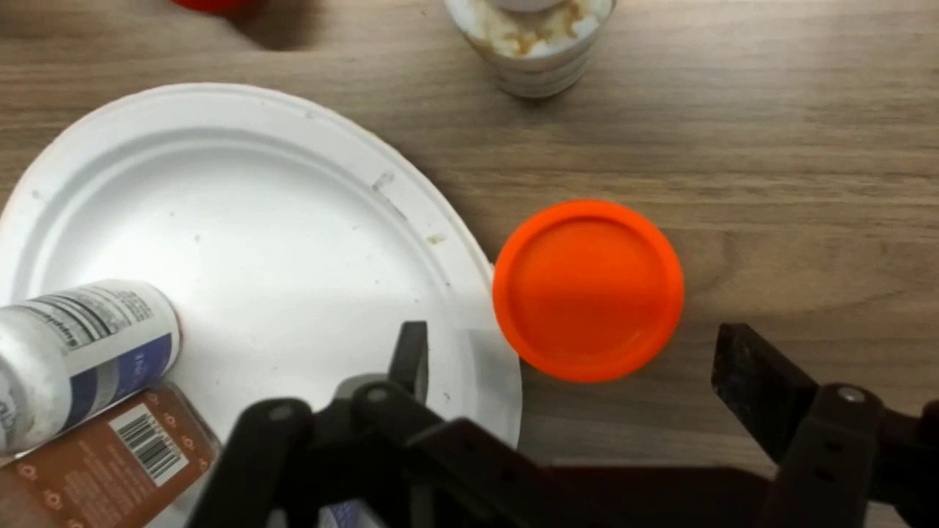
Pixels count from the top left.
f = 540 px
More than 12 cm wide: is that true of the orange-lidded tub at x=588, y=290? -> No
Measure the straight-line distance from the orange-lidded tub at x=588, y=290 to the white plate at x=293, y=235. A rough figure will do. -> 12 cm
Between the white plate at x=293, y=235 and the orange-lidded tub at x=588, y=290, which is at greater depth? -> The white plate
